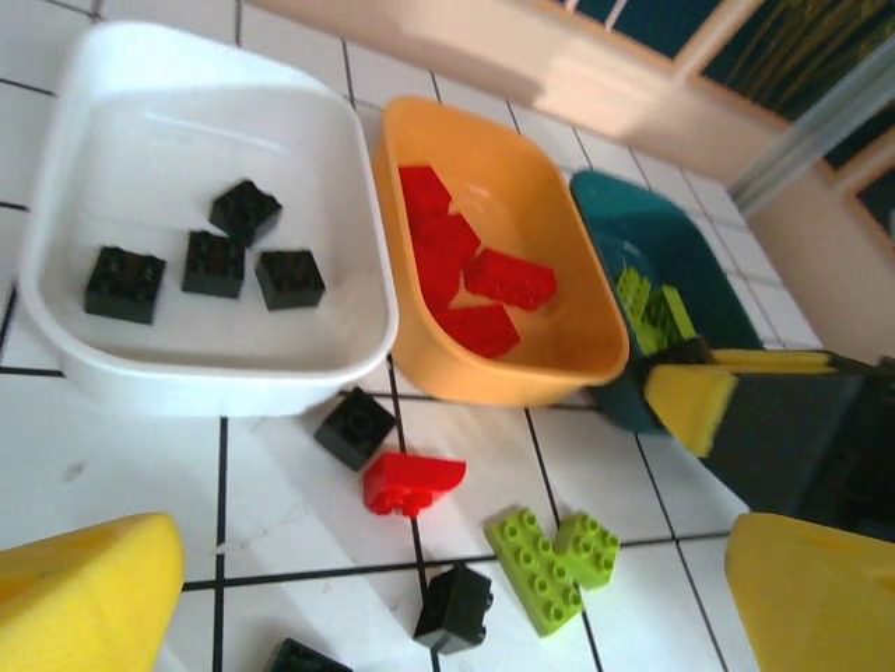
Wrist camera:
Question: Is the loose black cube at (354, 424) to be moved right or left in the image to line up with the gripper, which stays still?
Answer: right

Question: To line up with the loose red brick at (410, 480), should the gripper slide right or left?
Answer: left

